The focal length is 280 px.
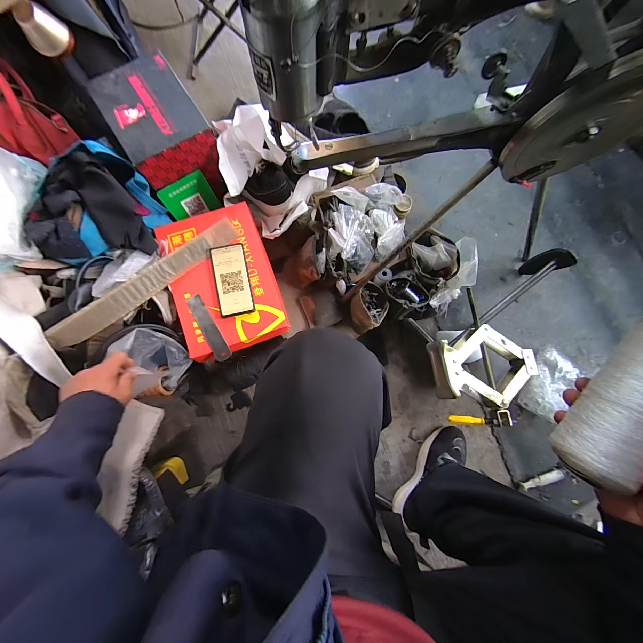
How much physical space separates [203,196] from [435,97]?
679 millimetres

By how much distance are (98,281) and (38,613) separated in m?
0.484

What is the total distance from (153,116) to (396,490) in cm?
93.6

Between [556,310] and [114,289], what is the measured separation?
0.987 meters

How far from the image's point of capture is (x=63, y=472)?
31.4cm

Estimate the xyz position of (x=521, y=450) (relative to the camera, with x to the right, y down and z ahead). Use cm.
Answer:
(46.3, 29.8, 64.5)

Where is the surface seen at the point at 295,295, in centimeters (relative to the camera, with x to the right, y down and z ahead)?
(-6.8, -6.9, 73.5)

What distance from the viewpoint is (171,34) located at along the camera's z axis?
2.541 feet

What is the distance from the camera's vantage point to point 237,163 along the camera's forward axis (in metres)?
0.612

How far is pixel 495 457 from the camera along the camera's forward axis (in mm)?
658

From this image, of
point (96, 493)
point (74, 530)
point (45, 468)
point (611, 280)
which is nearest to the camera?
point (74, 530)

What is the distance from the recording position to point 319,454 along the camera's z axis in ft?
0.856

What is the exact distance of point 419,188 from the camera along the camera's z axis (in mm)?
764

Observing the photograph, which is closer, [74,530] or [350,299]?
[74,530]

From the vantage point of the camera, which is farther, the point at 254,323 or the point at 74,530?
the point at 254,323

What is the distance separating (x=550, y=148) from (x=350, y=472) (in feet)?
1.467

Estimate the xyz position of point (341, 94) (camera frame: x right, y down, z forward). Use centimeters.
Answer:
(5.6, -64.2, 78.7)

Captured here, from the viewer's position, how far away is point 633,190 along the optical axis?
2.166 ft

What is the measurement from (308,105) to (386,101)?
2.280 ft

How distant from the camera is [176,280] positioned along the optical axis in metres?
0.593

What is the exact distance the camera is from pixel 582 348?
2.133 ft

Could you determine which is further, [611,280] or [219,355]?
[611,280]

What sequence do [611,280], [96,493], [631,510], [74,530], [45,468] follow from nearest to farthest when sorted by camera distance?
[631,510] < [74,530] < [45,468] < [96,493] < [611,280]
